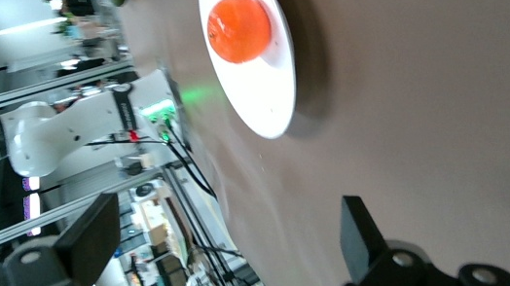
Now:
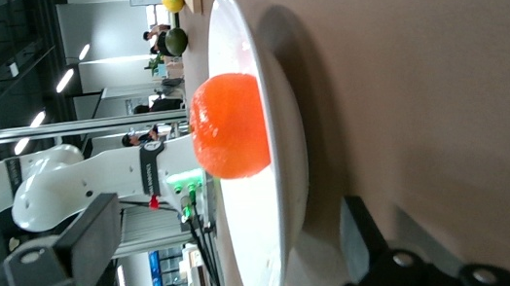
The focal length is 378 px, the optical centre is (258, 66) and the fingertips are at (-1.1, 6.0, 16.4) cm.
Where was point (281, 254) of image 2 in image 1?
[294, 90]
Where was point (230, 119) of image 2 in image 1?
[241, 22]
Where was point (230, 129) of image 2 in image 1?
[242, 29]
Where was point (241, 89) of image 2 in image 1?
[246, 3]
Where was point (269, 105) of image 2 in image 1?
[277, 3]
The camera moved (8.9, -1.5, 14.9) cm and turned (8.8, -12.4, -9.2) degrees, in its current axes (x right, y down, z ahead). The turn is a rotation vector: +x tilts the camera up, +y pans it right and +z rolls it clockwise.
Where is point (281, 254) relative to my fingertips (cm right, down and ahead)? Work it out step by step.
In image 1: (294, 90)
Lens distortion: small
Corrected for the turn = (294, 90) rotated by (-8.8, 12.4, 9.2) degrees = (372, 165)
Disparity in x = 372 - 281 = 91 px
Pixels from centre = 372 - 258 = 114 px
Depth = (focal length · move right - pixels from centre · move ahead) / disparity = (378 · 8.9 - 114 · 14.9) / 91 = (3364.2 - 1698.6) / 91 = 1665.6 / 91 = 18.3 cm
Right of the camera = (x - centre x) · depth / focal length = (281 - 258) · 18.3 / 378 = 1.1 cm
Down from the camera = (y - centre y) · depth / focal length = (254 - 66) · 18.3 / 378 = 9.1 cm
Offset = (right, down, depth) - fingertips = (1.1, 9.1, 18.3) - (-1.1, 6.0, 16.4) = (2.2, 3.1, 1.9) cm
Would the fingertips close on that exact spot? no
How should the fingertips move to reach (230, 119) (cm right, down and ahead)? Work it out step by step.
In image 1: (241, 22)
Lens distortion: small
Corrected for the turn = (241, 22) rotated by (-8.8, 12.4, 9.2) degrees = (326, 84)
Disparity in x = 326 - 230 = 96 px
Pixels from centre = 326 - 258 = 68 px
Depth = (focal length · move right - pixels from centre · move ahead) / disparity = (378 · 8.9 - 68 · 14.9) / 96 = (3364.2 - 1013.2) / 96 = 2351 / 96 = 24.5 cm
Right of the camera = (x - centre x) · depth / focal length = (230 - 258) · 24.5 / 378 = -1.8 cm
Down from the camera = (y - centre y) · depth / focal length = (119 - 66) · 24.5 / 378 = 3.4 cm
Offset = (right, down, depth) - fingertips = (-1.8, 3.4, 24.5) - (-1.1, 6.0, 16.4) = (-0.7, -2.6, 8.1) cm
Would the fingertips close on that exact spot? no
